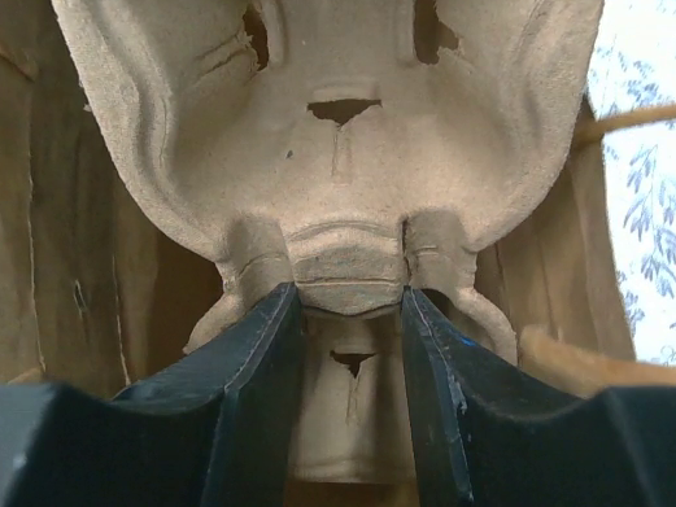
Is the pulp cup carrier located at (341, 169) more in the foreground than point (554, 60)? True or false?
False

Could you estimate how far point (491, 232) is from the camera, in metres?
0.129

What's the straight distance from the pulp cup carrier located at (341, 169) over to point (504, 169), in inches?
1.7

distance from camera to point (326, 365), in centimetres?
15.5

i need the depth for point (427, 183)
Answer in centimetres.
13.7

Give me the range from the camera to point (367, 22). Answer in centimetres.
13.9

